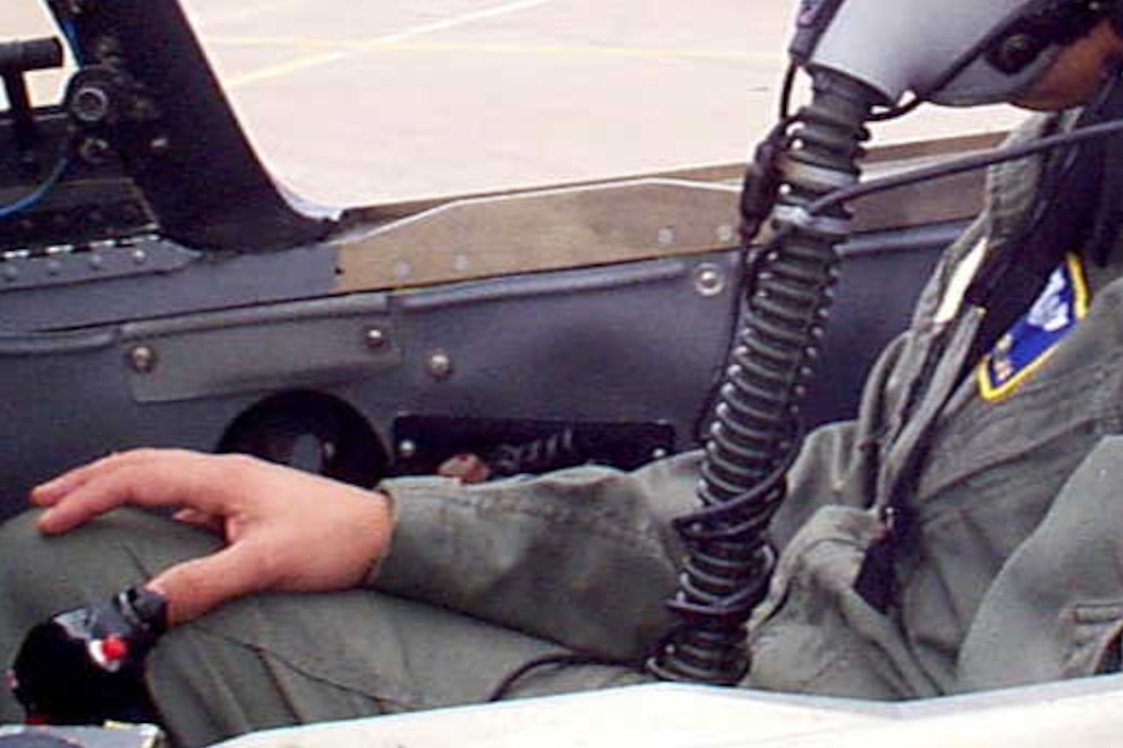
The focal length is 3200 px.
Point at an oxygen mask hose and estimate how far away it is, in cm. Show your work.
Pixel: (765, 389)
Opposite edges: (691, 681), (839, 72)
Span in the image = sqrt((839 - 691)^2 + (681 - 72)^2) = 627 px
Physical span ≈ 28.0 cm
Distance = focal length * physical span / span in the image = 3200 * 28.0 / 627 = 142.9 cm
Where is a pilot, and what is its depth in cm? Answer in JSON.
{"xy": [1109, 291], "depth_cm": 135.3}
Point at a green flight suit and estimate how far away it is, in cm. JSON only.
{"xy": [972, 454], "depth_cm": 138.1}
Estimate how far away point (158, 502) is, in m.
1.48
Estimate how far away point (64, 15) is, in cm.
165.5
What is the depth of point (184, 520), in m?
1.49
